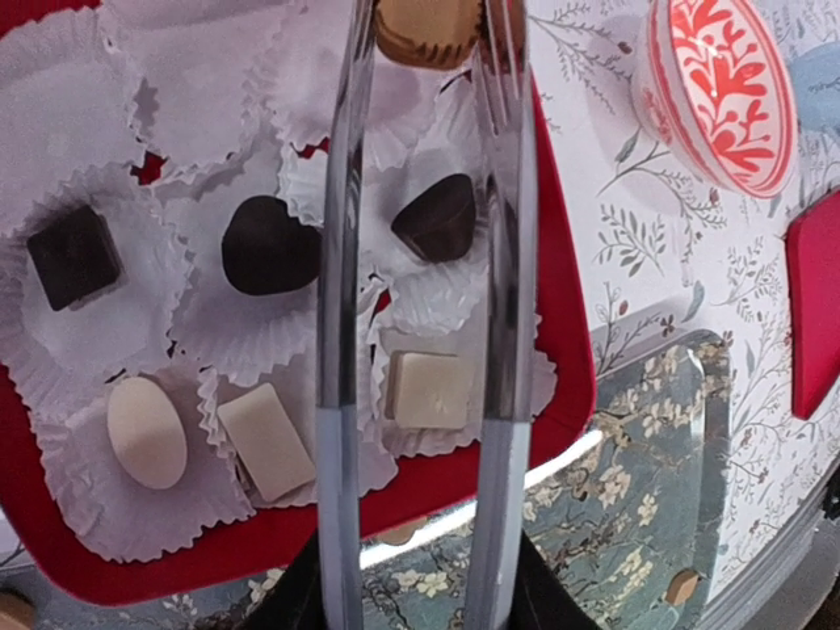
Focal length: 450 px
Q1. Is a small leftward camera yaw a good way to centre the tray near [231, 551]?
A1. yes

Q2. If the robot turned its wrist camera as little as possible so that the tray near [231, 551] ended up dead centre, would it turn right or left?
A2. left

